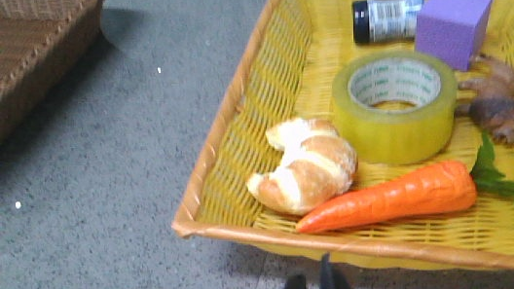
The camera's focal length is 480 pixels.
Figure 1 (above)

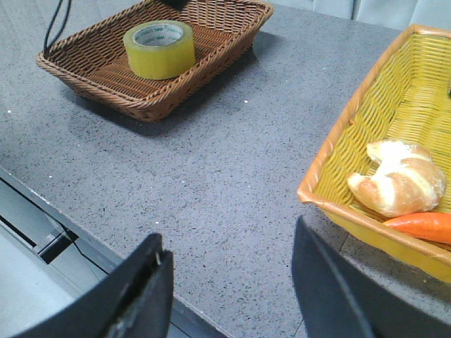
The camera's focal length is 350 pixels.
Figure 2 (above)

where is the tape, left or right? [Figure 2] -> Left
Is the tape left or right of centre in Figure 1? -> Right
